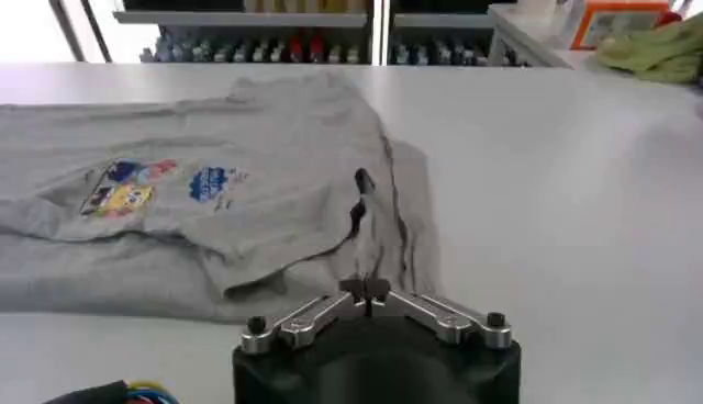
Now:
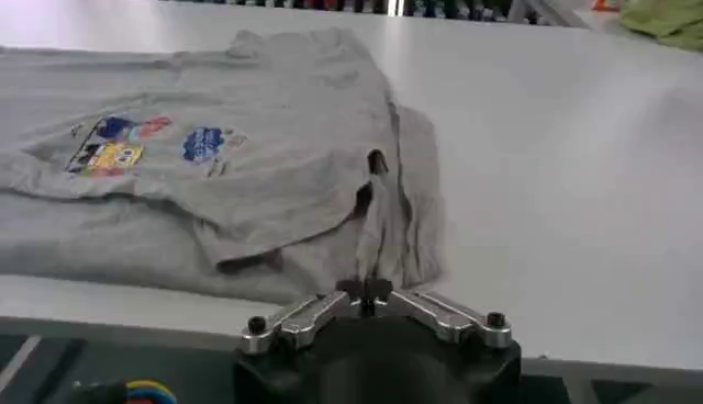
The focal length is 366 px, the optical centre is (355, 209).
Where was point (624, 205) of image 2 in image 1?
[632, 251]
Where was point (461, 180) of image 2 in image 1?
[459, 234]
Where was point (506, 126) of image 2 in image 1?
[500, 172]
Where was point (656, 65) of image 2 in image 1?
[639, 100]
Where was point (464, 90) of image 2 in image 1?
[453, 136]
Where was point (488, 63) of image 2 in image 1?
[474, 107]
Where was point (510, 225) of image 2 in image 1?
[514, 282]
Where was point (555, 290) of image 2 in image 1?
[572, 356]
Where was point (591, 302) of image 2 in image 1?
[613, 368]
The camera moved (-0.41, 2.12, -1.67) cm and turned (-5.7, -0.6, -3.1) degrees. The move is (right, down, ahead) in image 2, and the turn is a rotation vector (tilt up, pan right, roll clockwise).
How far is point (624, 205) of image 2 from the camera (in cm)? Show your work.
Same point in image 1: (632, 251)
Lens distortion: small
With the camera's turn undone = (632, 251) rotated by (5.7, 0.6, 3.1) degrees = (634, 230)
Disparity in y = 230 − 205 = 25 px
Pixels from centre = 230 − 209 = 21 px
Depth = (focal length × move down − pixels from centre × move ahead) ÷ disparity = (366 × 2.12 − 21 × (-1.67)) ÷ 25 = (775.92 − (-35.07)) ÷ 25 = 810.99 ÷ 25 = 32.4 cm
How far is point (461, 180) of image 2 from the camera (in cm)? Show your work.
Same point in image 1: (459, 234)
Lens distortion: small
With the camera's turn undone = (459, 234) rotated by (5.7, 0.6, 3.1) degrees = (462, 203)
Disparity in y = 203 − 180 = 23 px
Pixels from centre = 203 − 209 = -6 px
Depth = (focal length × move down − pixels from centre × move ahead) ÷ disparity = (366 × 2.12 − (-6) × (-1.67)) ÷ 23 = (775.92 − 10.02) ÷ 23 = 765.9 ÷ 23 = 33.3 cm
